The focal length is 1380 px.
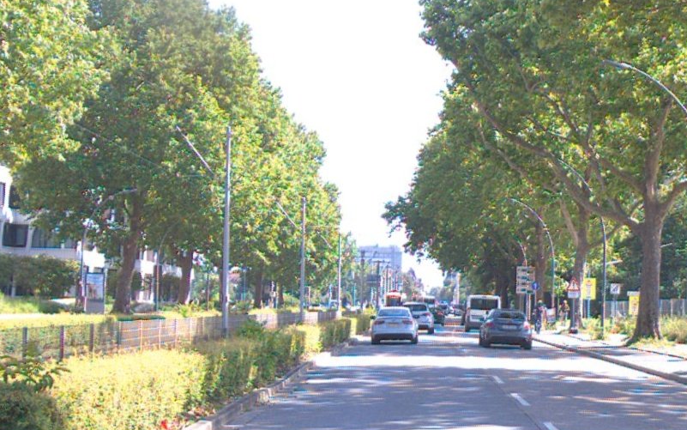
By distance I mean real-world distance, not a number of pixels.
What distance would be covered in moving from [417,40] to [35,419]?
46.0 meters

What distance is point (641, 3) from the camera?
3448 cm

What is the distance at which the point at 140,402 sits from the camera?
13.7m

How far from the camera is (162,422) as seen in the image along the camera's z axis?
49.2ft

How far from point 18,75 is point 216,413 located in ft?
128

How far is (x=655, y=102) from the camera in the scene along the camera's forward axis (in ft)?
156

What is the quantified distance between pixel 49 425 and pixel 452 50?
45.6 meters

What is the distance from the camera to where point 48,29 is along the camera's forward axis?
51.0m

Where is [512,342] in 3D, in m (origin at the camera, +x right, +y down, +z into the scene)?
(6.11, 4.37, 49.79)

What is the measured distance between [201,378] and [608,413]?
6181 mm

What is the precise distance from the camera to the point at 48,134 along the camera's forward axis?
57337mm

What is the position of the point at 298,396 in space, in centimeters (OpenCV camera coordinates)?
(-81, 307, 2463)

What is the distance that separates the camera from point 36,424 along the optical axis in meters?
9.88

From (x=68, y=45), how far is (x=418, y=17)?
13769 mm

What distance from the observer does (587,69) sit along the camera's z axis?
154 ft

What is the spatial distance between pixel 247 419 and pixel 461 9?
35.5 meters

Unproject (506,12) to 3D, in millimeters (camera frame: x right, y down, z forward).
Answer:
(5981, -7053, 50918)

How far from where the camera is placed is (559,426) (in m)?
17.7
